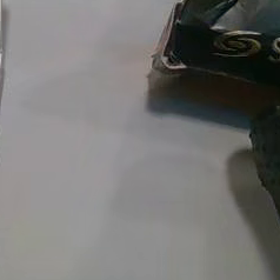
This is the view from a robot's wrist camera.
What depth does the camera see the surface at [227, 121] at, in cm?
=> about 12.9 cm
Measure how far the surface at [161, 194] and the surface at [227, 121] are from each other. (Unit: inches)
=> about 1.1 in
